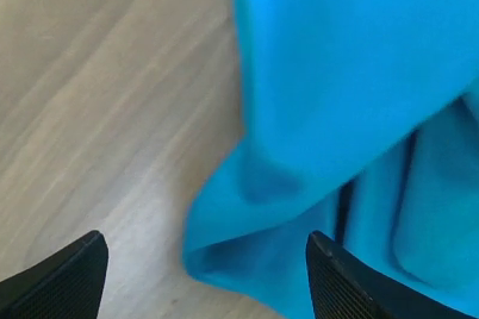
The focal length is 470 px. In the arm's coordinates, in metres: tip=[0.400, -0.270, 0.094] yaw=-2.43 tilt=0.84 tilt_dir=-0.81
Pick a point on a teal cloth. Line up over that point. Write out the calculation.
Teal cloth: at (396, 16)
Spot straight below the gripper: (208, 234)
Error right in the picture ≈ 0.064 m
Error up in the picture ≈ 0.074 m
Picture right, in the arm's axes = (cos(yaw), sin(yaw)) = (cos(-2.43), sin(-2.43)) = (-0.757, -0.653)
Picture up, in the arm's axes = (-sin(yaw), cos(yaw)) = (0.653, -0.757)
Move = error right * picture right + error up * picture up = 0.064 * (-0.757, -0.653) + 0.074 * (0.653, -0.757) = (0.000, -0.098) m
Target = tip + move = (0.400, -0.270) + (0.000, -0.098) = (0.400, -0.368) m
Distance to move = sqrt(0.000^2 + (-0.098)^2) = 0.098 m
Already lined up (within 0.02 m)? 0.098 >= 0.02, so no
